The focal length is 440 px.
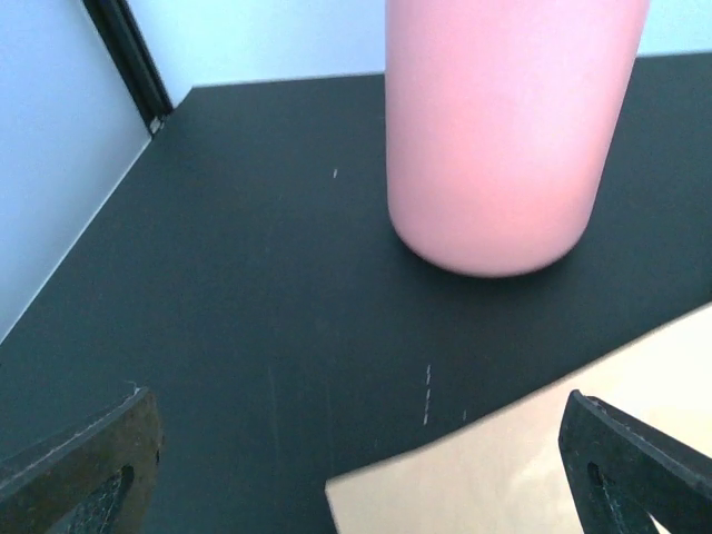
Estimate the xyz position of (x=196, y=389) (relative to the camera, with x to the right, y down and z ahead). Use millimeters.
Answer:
(-84, 63, 227)

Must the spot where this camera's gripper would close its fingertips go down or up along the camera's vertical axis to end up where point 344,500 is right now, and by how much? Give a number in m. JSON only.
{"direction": "down", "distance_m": 0.060}

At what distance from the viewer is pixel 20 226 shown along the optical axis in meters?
0.35

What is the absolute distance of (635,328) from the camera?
22.1 centimetres

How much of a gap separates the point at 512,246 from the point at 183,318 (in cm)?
19.3

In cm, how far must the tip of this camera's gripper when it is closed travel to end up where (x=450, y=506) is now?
10.5

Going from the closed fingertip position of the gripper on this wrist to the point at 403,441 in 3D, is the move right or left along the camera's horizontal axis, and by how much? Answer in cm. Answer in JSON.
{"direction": "right", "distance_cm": 2.0}

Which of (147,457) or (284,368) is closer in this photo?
(147,457)

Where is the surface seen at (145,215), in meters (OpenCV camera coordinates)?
(-0.166, -0.043, 0.338)

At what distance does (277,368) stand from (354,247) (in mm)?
96

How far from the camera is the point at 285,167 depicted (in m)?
0.36

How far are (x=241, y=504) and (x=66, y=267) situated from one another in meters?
0.22

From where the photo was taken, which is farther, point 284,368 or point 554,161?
point 284,368

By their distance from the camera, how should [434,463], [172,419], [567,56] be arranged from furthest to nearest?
[172,419] > [434,463] > [567,56]

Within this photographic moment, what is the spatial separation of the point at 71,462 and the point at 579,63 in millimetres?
196

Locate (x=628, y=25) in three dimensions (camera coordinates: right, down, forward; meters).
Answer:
(0.103, -0.094, 0.165)

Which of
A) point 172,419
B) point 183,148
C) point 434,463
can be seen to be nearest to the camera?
point 434,463

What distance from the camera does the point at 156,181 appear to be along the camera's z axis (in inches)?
14.53

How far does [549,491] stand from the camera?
17.2 cm

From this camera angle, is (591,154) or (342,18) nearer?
(591,154)

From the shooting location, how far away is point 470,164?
200 mm

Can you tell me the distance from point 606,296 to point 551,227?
54 millimetres

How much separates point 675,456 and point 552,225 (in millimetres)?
174

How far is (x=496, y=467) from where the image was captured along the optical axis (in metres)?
0.18

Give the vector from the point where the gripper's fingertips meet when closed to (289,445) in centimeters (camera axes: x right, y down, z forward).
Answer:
(-3.2, 4.8, 10.5)

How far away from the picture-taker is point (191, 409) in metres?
0.22

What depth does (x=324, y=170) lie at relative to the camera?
0.35 m
